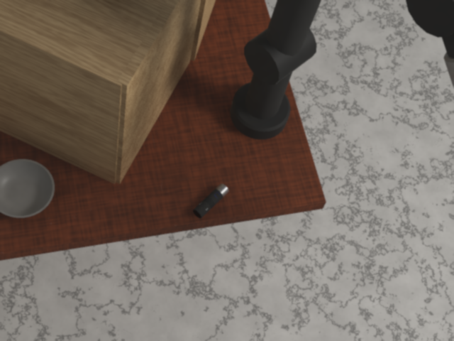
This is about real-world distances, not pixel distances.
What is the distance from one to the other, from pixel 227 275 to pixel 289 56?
1040 millimetres

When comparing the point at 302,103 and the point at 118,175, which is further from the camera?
the point at 302,103

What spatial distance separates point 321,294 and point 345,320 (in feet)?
0.29

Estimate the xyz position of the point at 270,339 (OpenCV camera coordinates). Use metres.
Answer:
(0.107, 0.411, 2.178)

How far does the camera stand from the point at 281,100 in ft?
4.69

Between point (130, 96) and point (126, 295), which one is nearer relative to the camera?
point (130, 96)

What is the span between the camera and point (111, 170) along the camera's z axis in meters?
1.37

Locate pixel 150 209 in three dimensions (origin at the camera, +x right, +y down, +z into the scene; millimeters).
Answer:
(-120, 61, 1392)

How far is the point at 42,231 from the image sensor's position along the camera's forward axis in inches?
53.17

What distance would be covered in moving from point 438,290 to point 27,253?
50.63 inches

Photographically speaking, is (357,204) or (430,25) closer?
(430,25)

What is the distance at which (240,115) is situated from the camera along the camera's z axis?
145.2cm

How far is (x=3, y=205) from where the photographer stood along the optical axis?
4.434ft

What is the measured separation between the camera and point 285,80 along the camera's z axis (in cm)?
136.2

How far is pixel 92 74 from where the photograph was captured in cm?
115.6

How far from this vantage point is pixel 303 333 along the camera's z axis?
7.207 ft

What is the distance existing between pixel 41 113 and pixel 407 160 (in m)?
1.39
